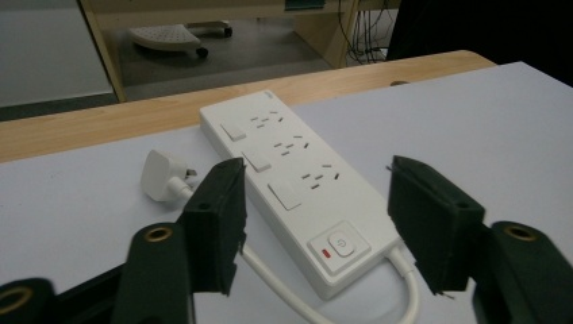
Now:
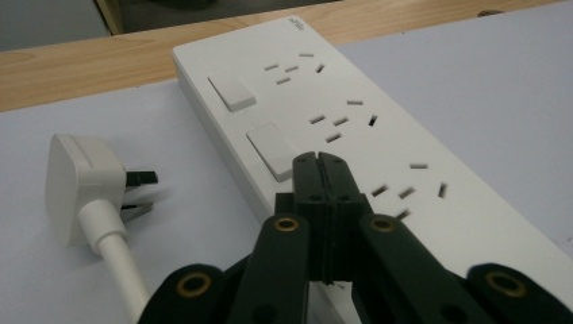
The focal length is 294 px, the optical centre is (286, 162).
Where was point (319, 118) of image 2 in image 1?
[278, 144]
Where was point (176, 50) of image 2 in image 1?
[202, 109]
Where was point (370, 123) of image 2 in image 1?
[305, 146]
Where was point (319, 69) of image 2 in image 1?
[280, 120]
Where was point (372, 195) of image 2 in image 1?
[301, 178]
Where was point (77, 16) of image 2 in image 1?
[85, 73]
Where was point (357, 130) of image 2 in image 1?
[297, 150]
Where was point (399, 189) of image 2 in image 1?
[315, 176]
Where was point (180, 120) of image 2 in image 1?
[203, 148]
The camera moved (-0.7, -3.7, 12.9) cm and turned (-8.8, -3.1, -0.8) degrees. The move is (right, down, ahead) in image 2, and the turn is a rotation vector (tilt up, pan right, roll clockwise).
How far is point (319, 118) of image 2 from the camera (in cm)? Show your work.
Same point in image 1: (278, 144)
Lens distortion: small
Corrected for the turn = (278, 144) rotated by (8.8, 3.1, 0.8) degrees = (295, 98)
Disparity in x = 295 - 319 = -24 px
Pixels from centre = 295 - 286 = 9 px
Depth = (focal length * move right - pixels from centre * move ahead) / disparity = (294 * (-0.7) - 9 * 12.9) / (-24) = (-205.8 - 116.1) / (-24) = -321.9 / (-24) = 13.4 cm
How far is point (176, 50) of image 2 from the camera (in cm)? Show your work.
Same point in image 1: (202, 109)
Lens distortion: small
Corrected for the turn = (202, 109) rotated by (8.8, 3.1, 0.8) degrees = (217, 61)
Disparity in x = 217 - 176 = 41 px
Pixels from centre = 217 - 286 = -69 px
Depth = (focal length * move right - pixels from centre * move ahead) / disparity = (294 * (-0.7) - (-69) * 12.9) / 41 = (-205.8 - (-890.1)) / 41 = 684.3 / 41 = 16.7 cm
